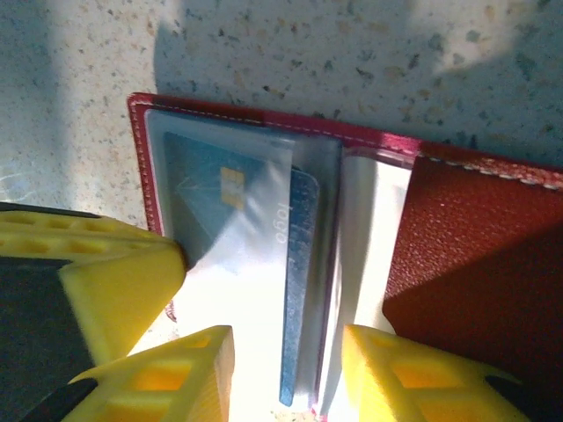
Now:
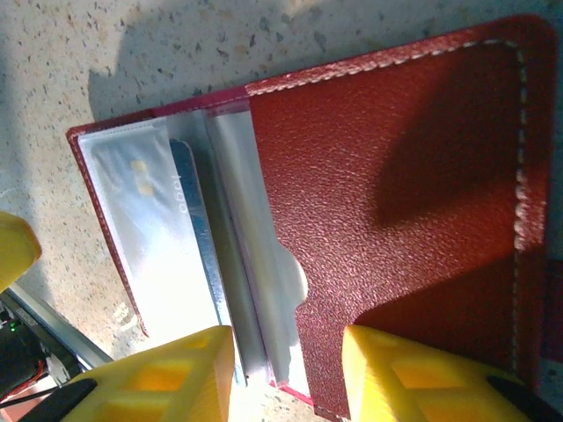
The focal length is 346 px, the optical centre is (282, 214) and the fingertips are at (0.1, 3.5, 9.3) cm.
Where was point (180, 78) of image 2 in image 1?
[295, 99]
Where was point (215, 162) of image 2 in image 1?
[334, 200]
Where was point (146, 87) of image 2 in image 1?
[245, 95]
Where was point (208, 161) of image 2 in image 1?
[328, 198]
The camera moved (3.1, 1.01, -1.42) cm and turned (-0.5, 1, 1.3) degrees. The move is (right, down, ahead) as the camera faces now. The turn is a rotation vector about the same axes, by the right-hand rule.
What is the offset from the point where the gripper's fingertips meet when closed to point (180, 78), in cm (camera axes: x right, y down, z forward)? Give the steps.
In image 1: (295, 99)
Lens distortion: small
Without the rotation = (295, 99) rotated by (0.5, -1, -1.3) degrees = (286, 95)
Disparity in x = 286 - 180 = 106 px
Pixels from centre = 286 - 282 = 4 px
Depth = (focal length * move right - pixels from centre * move ahead) / disparity = (346 * 3.1 - 4 * (-1.42)) / 106 = (1072.6 - (-5.68)) / 106 = 1078.28 / 106 = 10.2 cm
Right of the camera = (x - centre x) * depth / focal length = (180 - 282) * 10.2 / 346 = -3.0 cm
Down from the camera = (y - centre y) * depth / focal length = (78 - 214) * 10.2 / 346 = -4.0 cm
Offset = (right, down, depth) - fingertips = (-3.0, -4.0, 10.2) - (0.1, 3.5, 9.3) = (-3.1, -7.5, 0.9) cm
Between the fingers? no
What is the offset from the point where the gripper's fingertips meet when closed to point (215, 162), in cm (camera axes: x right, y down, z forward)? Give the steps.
In image 1: (334, 200)
Lens distortion: small
Without the rotation = (334, 200) rotated by (0.5, -1, -1.3) degrees = (327, 196)
Disparity in x = 327 - 215 = 112 px
Pixels from centre = 327 - 282 = 45 px
Depth = (focal length * move right - pixels from centre * move ahead) / disparity = (346 * 3.1 - 45 * (-1.42)) / 112 = (1072.6 - (-63.9)) / 112 = 1136.5 / 112 = 10.1 cm
Right of the camera = (x - centre x) * depth / focal length = (215 - 282) * 10.1 / 346 = -2.0 cm
Down from the camera = (y - centre y) * depth / focal length = (162 - 214) * 10.1 / 346 = -1.5 cm
Offset = (right, down, depth) - fingertips = (-2.0, -1.5, 10.1) - (0.1, 3.5, 9.3) = (-2.1, -5.0, 0.8) cm
Between the fingers? no
